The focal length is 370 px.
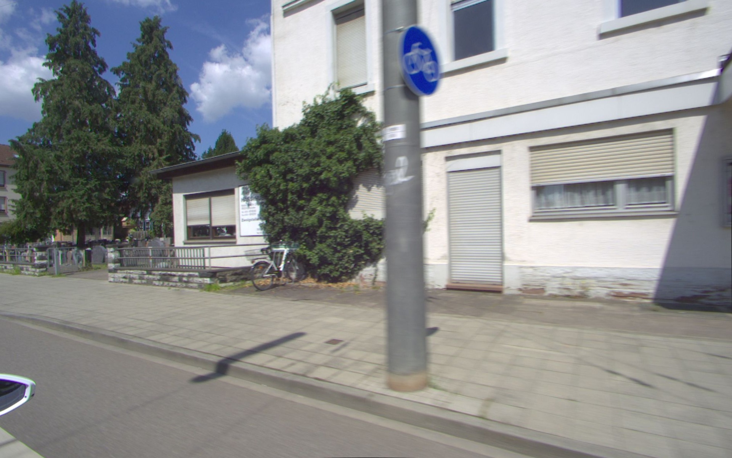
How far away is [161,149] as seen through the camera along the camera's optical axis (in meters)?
26.2

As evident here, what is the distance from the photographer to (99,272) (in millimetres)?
14327

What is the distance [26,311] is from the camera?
24.9ft

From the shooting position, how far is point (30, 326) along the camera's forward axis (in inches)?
260

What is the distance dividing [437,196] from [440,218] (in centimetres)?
47

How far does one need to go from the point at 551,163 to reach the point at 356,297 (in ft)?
14.7

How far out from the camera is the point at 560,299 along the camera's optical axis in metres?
6.79

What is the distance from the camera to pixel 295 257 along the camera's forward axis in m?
9.72

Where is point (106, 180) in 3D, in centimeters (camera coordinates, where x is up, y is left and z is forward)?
(331, 1622, 2338)

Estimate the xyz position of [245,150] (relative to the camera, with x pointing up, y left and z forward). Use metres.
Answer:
(2.25, 3.31, 10.28)

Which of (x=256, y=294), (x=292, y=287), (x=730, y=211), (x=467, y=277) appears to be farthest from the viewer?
(x=292, y=287)

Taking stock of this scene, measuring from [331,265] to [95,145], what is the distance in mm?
21213

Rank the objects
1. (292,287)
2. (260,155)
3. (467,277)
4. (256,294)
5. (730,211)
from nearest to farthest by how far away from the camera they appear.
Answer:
(730,211) < (467,277) < (256,294) < (292,287) < (260,155)

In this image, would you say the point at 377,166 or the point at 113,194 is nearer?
the point at 377,166

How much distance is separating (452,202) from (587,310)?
10.6ft

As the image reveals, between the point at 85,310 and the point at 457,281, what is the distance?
7472 millimetres

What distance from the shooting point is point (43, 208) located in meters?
22.3

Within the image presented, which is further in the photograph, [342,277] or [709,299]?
[342,277]

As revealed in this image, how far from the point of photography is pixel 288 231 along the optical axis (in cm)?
1014

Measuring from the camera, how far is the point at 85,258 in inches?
645

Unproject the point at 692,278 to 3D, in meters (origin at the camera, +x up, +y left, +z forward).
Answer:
(-0.65, -5.18, 5.94)

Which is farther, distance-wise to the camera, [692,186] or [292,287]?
[292,287]

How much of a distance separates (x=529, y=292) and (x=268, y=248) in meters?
5.72
